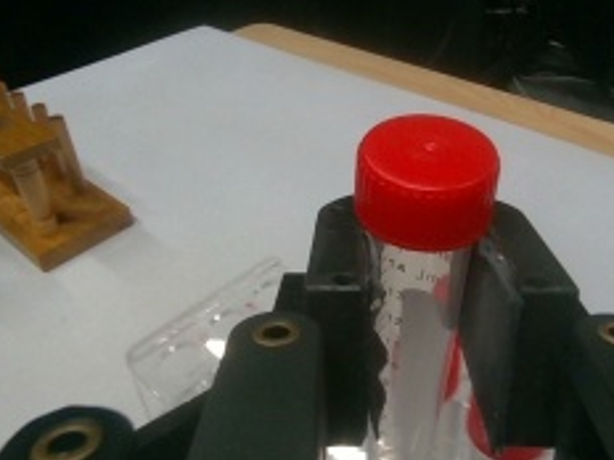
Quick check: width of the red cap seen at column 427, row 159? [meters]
0.017 meters wide.
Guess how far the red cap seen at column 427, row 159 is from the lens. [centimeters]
Roughly 7.0 centimeters.
